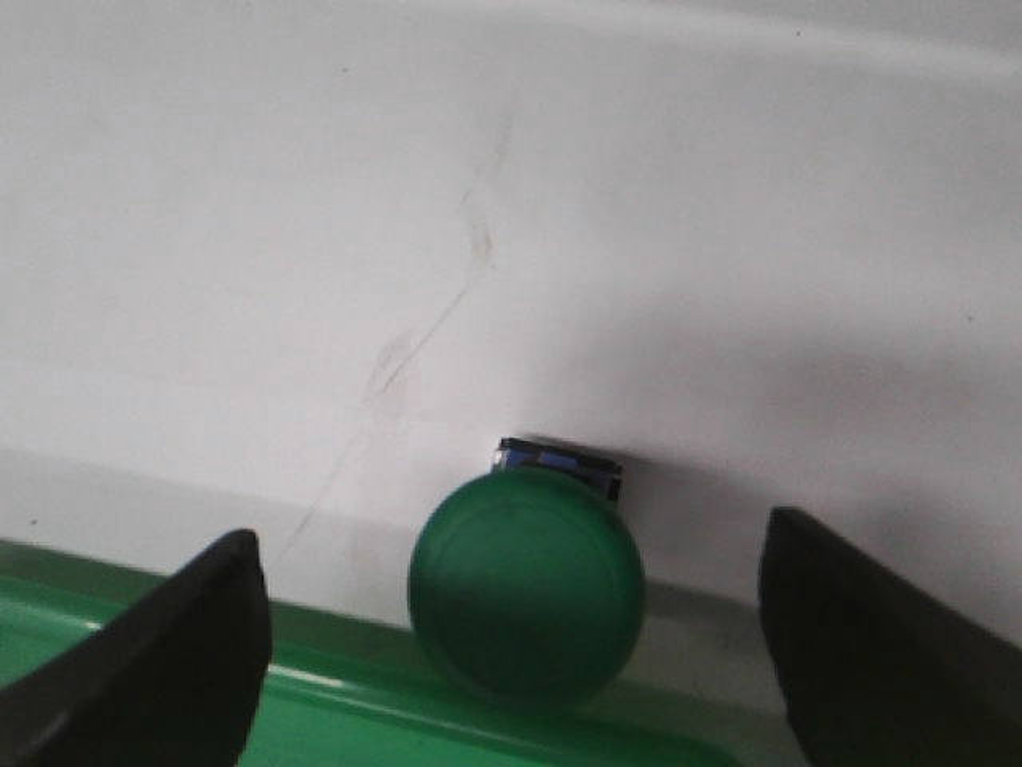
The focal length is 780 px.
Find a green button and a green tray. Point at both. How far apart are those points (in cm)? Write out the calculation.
Green button: pixel (527, 582), depth ≈ 12.7 cm
Green tray: pixel (353, 695), depth ≈ 17.6 cm
Offset in the image plane ≈ 5.4 cm
Depth offset = 17.6 − 12.7 = 4.9 cm
Total distance = √(offset in the image plane² + depth offset²) = √(5.4² + 4.9²) = 7.3 cm
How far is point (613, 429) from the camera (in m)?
0.20
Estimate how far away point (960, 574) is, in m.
0.19
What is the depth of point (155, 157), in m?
0.22
